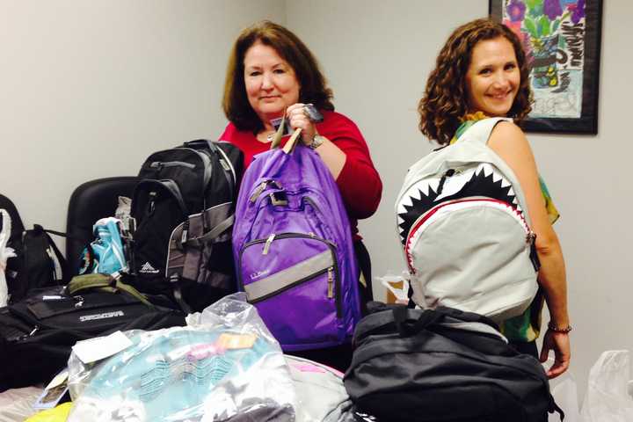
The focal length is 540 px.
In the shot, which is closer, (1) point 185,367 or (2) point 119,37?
(1) point 185,367

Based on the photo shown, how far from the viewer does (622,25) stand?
1.80m

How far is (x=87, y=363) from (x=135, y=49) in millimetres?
1542

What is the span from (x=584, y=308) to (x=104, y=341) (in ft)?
5.64

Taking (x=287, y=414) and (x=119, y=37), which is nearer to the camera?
(x=287, y=414)

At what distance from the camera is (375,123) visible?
2592 mm

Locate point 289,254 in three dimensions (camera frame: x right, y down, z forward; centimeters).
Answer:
(-6, 10, 127)

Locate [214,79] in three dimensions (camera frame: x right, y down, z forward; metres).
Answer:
(-0.48, -0.61, 2.51)

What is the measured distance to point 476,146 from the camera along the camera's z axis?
3.44 ft

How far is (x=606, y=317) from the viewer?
6.47 ft

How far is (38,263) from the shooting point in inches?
68.0

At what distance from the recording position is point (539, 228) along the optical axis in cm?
108

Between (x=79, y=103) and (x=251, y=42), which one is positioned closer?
(x=251, y=42)

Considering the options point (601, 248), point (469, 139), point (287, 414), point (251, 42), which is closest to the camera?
point (287, 414)

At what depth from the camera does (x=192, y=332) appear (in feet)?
3.53

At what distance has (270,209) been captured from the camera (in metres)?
1.32

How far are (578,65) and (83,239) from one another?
1.84 metres

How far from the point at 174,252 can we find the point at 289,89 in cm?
57

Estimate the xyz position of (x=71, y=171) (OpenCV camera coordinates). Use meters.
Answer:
(-0.91, -0.15, 2.02)

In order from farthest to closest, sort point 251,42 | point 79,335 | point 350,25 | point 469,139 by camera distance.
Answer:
point 350,25, point 251,42, point 79,335, point 469,139

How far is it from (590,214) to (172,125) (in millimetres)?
1718

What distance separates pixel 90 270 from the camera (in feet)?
6.02

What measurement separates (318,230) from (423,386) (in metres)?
0.54
